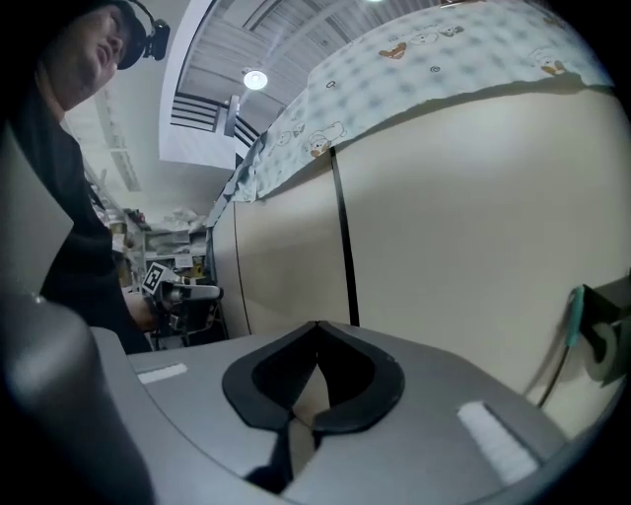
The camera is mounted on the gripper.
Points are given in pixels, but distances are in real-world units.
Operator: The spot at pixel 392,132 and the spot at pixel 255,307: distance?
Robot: 0.979 m.
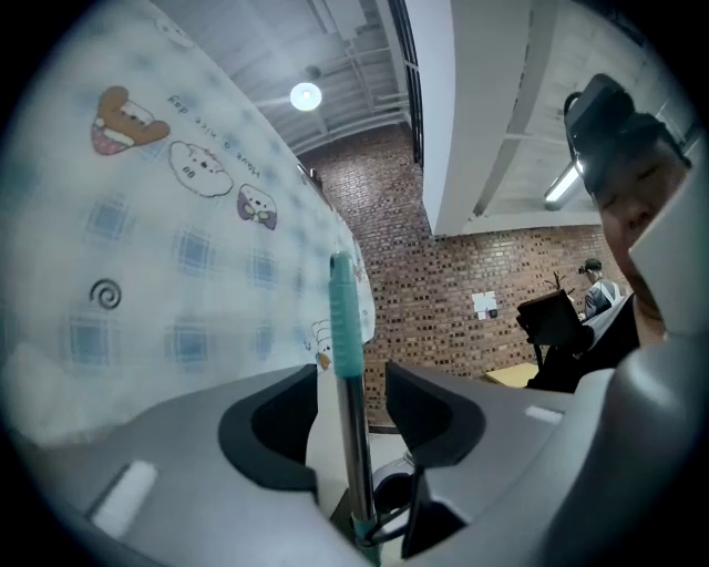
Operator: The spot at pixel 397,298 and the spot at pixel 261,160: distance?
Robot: 2.016 m.
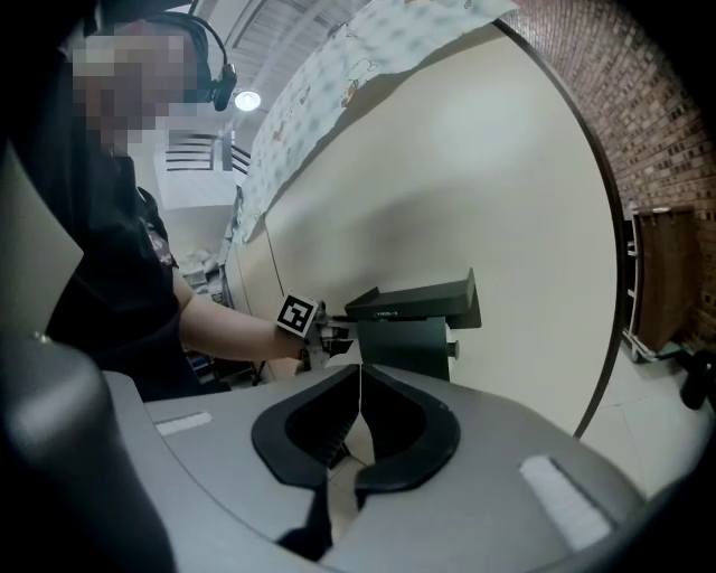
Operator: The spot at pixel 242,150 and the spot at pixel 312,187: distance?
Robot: 3.418 m.
